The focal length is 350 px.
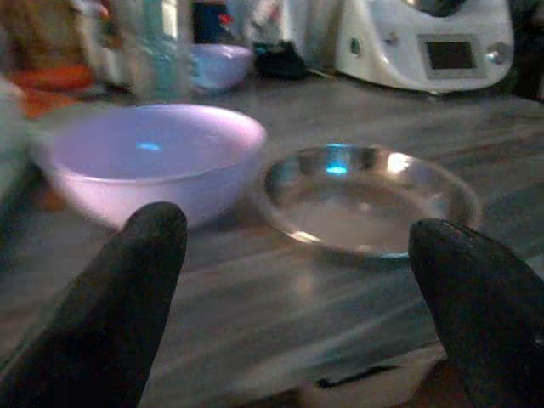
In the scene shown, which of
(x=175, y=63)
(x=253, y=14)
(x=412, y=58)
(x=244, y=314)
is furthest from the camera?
(x=253, y=14)

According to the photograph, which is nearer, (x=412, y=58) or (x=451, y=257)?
(x=451, y=257)

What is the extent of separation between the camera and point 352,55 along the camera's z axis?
0.691 m

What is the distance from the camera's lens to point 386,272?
0.708 ft

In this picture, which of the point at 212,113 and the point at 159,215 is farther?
the point at 212,113

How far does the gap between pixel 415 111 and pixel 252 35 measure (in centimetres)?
36.0

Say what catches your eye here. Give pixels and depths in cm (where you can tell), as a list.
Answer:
- lilac bowl [153, 156]
- steel plate [365, 200]: 27.0 cm

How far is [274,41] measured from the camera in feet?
2.253

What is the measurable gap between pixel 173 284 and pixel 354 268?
0.486ft

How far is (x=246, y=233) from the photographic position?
0.795 feet

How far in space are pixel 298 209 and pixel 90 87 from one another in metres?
0.461

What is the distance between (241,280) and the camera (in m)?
0.207

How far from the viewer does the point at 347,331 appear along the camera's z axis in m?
0.181

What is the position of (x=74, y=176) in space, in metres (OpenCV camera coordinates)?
(-0.112, -0.015, 0.192)

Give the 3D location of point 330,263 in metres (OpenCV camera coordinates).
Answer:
(0.035, 0.038, 0.221)

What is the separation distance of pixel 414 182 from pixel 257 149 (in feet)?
0.461

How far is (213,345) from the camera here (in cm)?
17.1

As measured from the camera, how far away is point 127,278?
0.217ft
